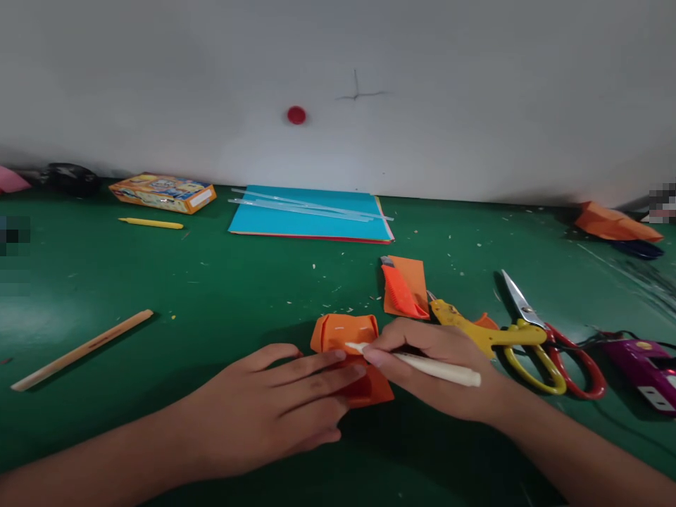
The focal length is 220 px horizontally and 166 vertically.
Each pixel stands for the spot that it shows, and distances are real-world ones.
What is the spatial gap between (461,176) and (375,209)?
0.809 feet

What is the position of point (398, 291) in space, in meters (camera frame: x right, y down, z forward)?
(0.088, 0.074, 0.333)

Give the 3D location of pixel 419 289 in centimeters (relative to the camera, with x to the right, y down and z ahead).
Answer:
(12.8, 7.5, 36.2)

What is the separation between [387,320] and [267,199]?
1.298 ft

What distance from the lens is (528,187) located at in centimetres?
61.3

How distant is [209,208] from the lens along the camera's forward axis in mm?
443

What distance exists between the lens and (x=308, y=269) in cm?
36.1

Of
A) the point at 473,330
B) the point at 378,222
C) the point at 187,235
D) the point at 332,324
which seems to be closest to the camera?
the point at 332,324

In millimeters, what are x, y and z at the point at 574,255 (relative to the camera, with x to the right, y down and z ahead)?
(493, 6, 498)

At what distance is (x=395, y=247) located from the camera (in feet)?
1.43

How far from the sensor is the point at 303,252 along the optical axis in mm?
387

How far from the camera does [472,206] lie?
615 mm

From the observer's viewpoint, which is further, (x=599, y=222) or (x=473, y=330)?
(x=599, y=222)

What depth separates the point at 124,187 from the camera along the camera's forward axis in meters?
0.39

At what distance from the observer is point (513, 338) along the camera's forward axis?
290 mm

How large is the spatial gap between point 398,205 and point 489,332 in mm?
403

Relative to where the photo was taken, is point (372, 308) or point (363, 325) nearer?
point (363, 325)

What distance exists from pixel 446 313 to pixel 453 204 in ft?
1.44

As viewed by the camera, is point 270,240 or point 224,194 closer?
point 270,240

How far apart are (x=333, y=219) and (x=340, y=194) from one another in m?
0.13

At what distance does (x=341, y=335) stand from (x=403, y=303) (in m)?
0.13

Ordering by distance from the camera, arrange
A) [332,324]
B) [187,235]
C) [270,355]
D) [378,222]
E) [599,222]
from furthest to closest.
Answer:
[599,222], [378,222], [187,235], [332,324], [270,355]

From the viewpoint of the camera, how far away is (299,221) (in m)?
0.44
